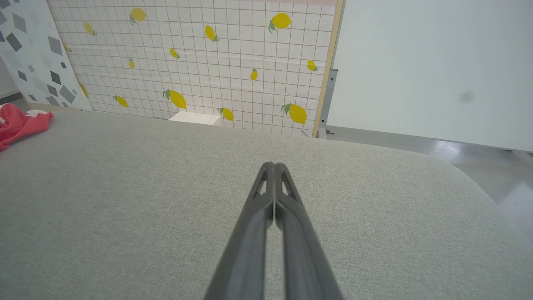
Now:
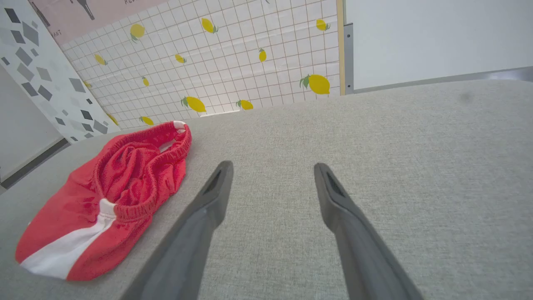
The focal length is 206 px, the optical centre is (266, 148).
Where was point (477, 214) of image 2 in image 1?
[379, 259]
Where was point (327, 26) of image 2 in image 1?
[316, 68]
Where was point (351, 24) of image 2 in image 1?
[336, 70]
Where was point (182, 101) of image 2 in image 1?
[165, 92]
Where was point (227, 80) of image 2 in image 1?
[216, 86]
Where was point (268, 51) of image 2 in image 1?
[260, 73]
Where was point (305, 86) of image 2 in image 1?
[286, 112]
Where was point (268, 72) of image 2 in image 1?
[255, 91]
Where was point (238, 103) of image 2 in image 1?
[220, 110]
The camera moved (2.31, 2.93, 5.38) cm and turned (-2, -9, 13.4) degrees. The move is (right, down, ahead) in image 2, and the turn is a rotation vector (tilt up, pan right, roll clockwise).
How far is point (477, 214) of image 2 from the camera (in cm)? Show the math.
Match in image 1: (379, 259)
Lens distortion: too large to triangulate
Estimated depth ≈ 14.9 cm
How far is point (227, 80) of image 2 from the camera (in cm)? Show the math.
Match in image 1: (216, 86)
Lens distortion: small
Without the rotation = (216, 86) rotated by (2, 9, -13.4) degrees = (235, 89)
Shift in y = 89 - 80 = 9 px, too small to triangulate
Estimated depth ≈ 88.8 cm
